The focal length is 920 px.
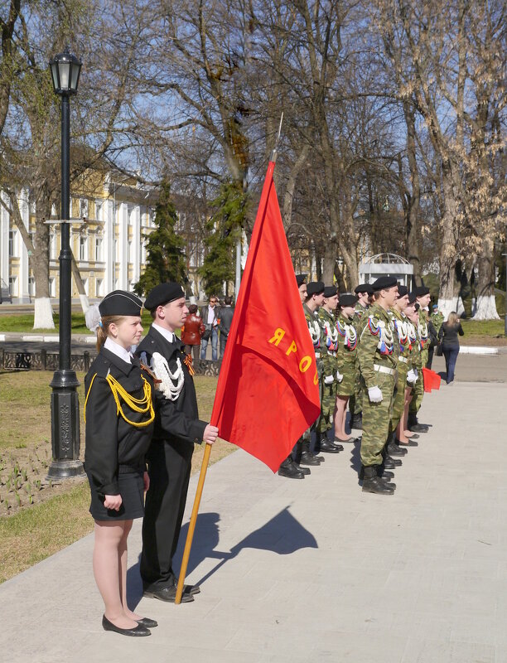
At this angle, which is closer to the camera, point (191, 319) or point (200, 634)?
point (200, 634)

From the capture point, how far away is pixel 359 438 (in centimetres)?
1166

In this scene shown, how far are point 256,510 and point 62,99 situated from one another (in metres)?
4.64

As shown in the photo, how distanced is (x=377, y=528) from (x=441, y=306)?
2604 centimetres

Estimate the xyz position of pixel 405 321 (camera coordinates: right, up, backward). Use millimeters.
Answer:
(1622, 102, -9805)

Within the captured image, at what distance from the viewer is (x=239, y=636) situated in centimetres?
489

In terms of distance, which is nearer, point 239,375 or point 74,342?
point 239,375

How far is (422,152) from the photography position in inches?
1240

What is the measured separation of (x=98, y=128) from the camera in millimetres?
21766

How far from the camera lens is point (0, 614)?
204 inches

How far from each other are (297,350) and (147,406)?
1.23 meters

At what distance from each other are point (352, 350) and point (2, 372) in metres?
10.8

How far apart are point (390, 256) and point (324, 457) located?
127ft

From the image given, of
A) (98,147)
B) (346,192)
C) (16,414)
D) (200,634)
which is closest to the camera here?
(200,634)

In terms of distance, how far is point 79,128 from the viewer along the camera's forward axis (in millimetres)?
20906

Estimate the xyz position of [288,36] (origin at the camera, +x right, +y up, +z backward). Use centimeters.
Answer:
(109, 911, -2834)

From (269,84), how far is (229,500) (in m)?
21.7

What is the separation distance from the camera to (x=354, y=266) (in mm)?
31609

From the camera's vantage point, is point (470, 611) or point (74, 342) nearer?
point (470, 611)

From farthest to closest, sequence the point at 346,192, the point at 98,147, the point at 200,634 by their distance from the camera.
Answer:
1. the point at 346,192
2. the point at 98,147
3. the point at 200,634

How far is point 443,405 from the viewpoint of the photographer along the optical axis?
15062 mm

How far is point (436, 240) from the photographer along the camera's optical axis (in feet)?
164

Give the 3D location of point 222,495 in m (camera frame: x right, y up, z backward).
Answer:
(-0.28, -1.49, -8.39)
